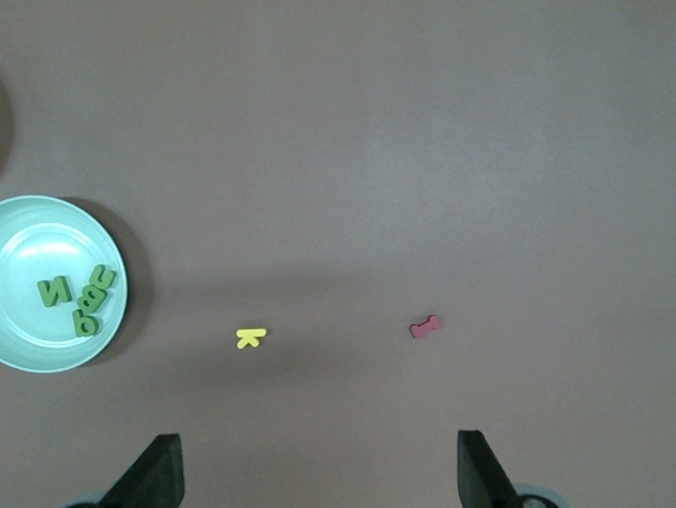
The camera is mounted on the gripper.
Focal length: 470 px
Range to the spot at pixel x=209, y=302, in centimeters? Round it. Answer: Looks like 54 cm.
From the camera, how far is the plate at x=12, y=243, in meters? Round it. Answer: Estimated at 0.54 m.
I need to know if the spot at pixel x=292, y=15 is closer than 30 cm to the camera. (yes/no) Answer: no
